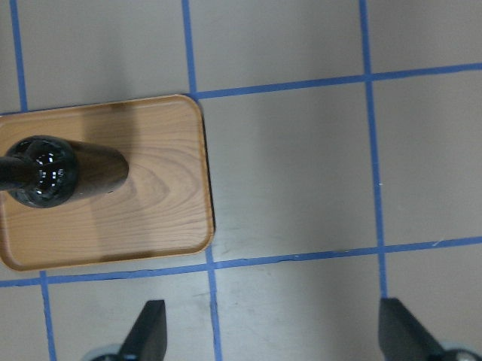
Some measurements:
<question>How far does the tray at <151, 219> sit from the gripper fingertips?
a. 109cm
b. 36cm
c. 63cm</question>
<answer>b. 36cm</answer>
